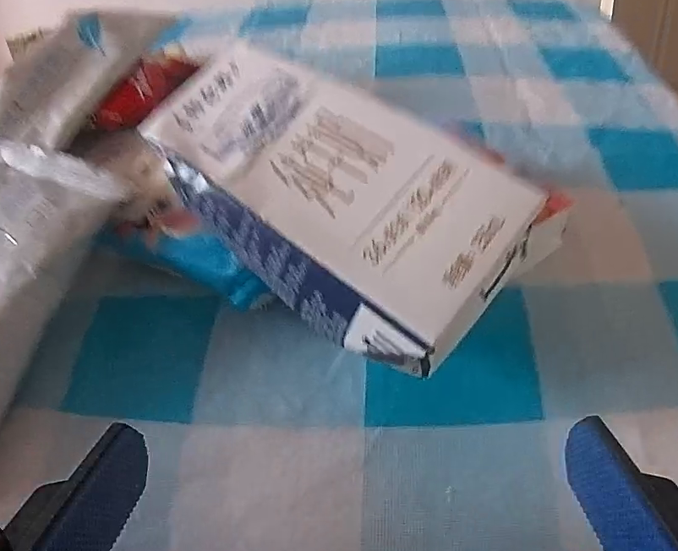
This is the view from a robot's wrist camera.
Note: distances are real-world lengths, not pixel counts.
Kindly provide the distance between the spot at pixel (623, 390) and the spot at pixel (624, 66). approx 0.258 m
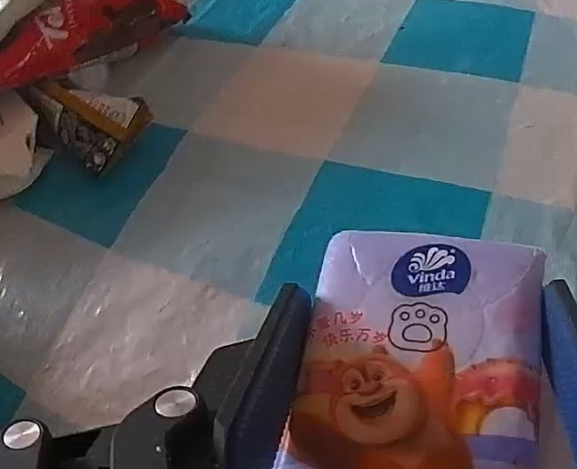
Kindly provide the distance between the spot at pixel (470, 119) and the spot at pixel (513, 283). approx 0.090 m
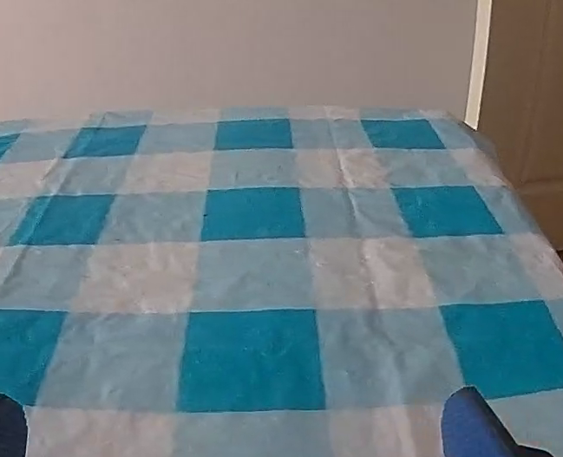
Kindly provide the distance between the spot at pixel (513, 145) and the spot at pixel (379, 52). approx 0.480 m
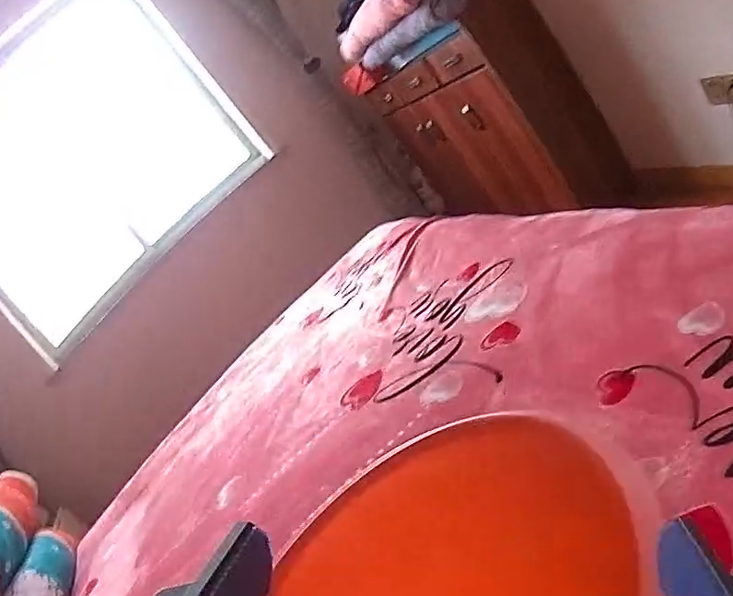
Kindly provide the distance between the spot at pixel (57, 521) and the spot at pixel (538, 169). approx 2.217 m
